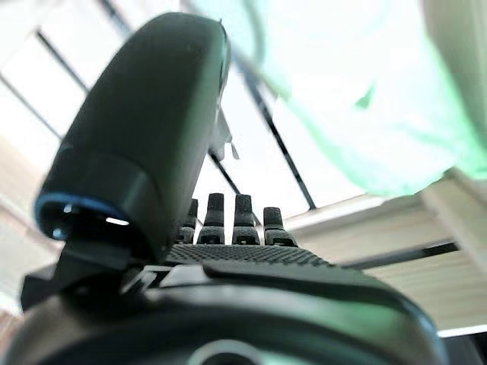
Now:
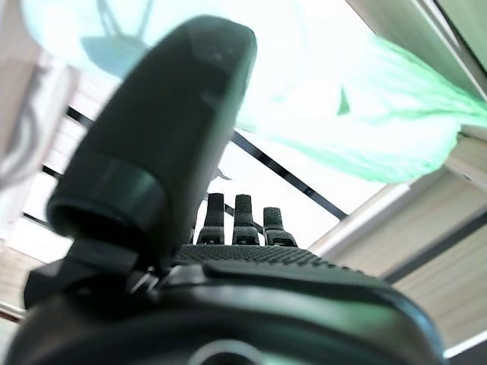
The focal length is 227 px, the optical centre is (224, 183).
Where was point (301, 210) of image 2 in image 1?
[281, 186]
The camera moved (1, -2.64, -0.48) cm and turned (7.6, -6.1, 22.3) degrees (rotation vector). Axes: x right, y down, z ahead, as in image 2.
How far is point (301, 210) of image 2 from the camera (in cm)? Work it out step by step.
Match in image 1: (281, 186)
Lens distortion: small
Corrected for the turn = (281, 186) rotated by (-7.6, 6.1, -22.3) degrees = (310, 189)
Shift in y = 189 - 210 = -21 px
Pixels from centre = 189 - 183 = 6 px
Depth = (focal length × move down - pixels from centre × move ahead) / shift = (227 × (-2.64) - 6 × (-0.48)) / (-21) = (-599.28 - (-2.88)) / (-21) = -596.4 / (-21) = 28.4 cm
